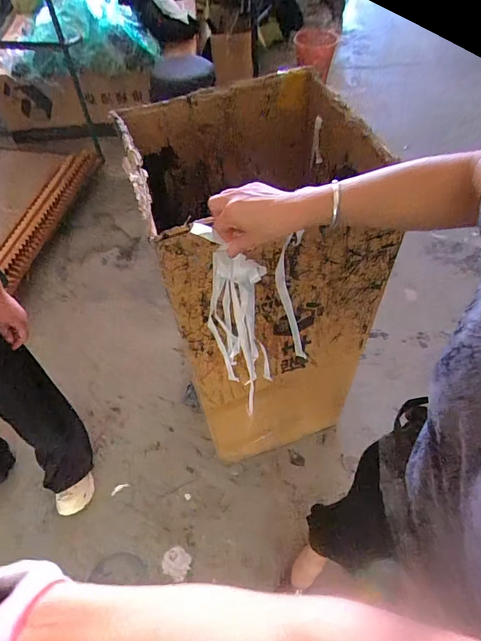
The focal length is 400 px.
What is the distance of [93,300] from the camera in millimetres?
1848

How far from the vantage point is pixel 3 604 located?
34.0 centimetres

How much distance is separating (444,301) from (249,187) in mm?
1360

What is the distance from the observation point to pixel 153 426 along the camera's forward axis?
1.45 m

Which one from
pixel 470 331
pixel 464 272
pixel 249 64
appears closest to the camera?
pixel 470 331

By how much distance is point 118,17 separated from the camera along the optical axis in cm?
193.5

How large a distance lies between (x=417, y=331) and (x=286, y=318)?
1.00 meters

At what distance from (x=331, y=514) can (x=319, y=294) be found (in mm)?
565

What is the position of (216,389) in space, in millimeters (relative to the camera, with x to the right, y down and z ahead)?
(-57, 164, 963)

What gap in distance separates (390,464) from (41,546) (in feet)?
3.99

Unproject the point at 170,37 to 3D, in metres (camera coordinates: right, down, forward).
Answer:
(-0.382, -1.544, 2.201)

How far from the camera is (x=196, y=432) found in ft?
4.62

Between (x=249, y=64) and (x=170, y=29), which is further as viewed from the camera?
(x=249, y=64)

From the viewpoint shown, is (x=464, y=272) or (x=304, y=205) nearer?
(x=304, y=205)

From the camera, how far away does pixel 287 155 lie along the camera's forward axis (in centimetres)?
108.5

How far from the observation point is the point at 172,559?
1.18 meters

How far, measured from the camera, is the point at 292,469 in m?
1.32

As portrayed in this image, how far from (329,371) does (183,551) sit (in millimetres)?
690

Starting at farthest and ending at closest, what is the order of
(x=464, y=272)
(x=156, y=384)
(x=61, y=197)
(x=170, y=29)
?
(x=170, y=29) > (x=61, y=197) > (x=464, y=272) > (x=156, y=384)

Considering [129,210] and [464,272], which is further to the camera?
[129,210]

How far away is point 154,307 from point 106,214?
64.7 centimetres

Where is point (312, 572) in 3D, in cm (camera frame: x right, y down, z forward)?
(18.5, 65.2, 104.3)

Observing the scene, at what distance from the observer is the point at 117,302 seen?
1.76m
